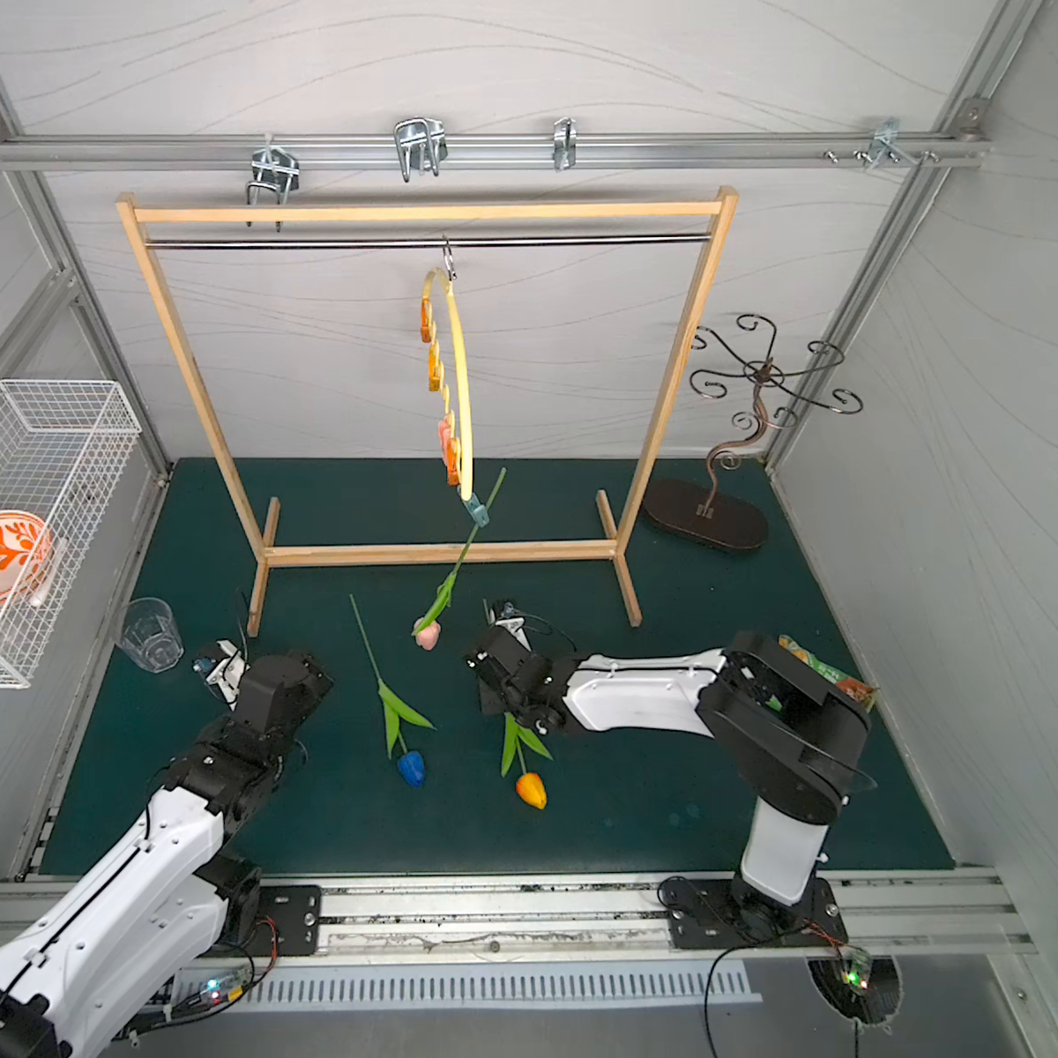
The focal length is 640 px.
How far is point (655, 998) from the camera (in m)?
0.710
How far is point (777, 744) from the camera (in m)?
0.487
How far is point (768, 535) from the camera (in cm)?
111.9
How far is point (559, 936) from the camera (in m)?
0.743
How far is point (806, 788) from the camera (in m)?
0.472
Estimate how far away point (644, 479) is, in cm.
93.9
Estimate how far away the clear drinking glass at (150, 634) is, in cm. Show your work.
Physical size ≈ 11.2 cm
Edges: (150, 596), (150, 672)
Size in the image = 672 − 596 = 76 px
Distance from the camera = focal length × physical size ÷ size in the image = 640 × 11.2 ÷ 76 = 94.3 cm
